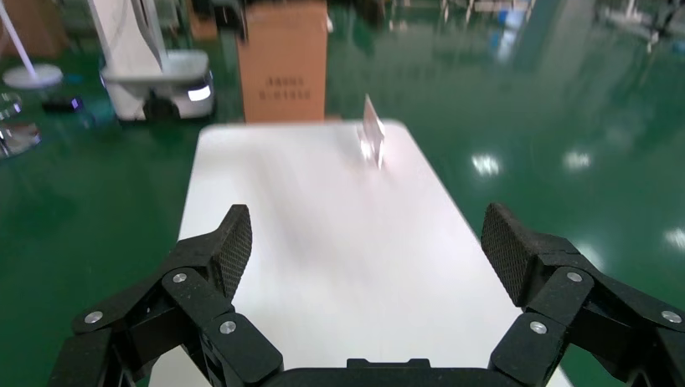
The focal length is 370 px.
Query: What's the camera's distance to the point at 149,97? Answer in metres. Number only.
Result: 2.07
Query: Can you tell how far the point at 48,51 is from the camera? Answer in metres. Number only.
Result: 2.89
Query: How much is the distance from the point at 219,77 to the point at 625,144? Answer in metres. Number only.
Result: 2.68
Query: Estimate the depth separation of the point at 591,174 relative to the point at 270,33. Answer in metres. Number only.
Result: 0.46
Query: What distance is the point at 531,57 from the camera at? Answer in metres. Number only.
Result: 3.10
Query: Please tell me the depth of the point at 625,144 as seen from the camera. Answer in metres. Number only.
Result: 2.14
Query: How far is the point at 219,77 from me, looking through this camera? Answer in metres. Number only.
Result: 2.66
